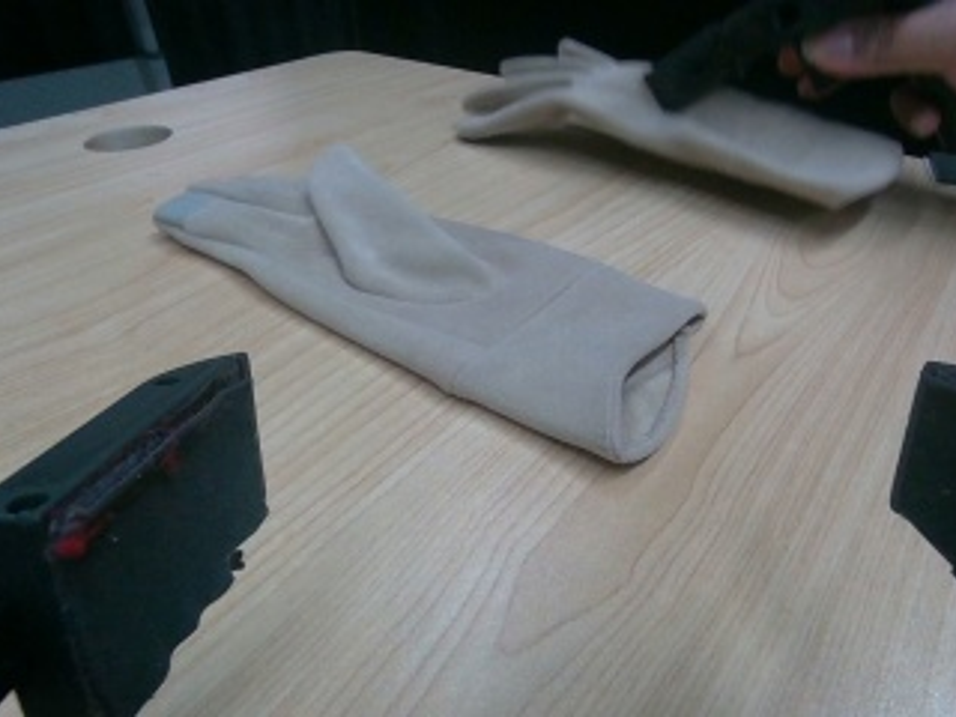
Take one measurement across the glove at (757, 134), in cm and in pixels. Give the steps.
Real span ≈ 22.1 cm
Edge pixels: (496, 85), (901, 161)
Span in the image = √((901 - 496)² + (161 - 85)²) = 412 px
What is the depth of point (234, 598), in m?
0.144
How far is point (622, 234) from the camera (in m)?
0.290
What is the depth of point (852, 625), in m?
0.139
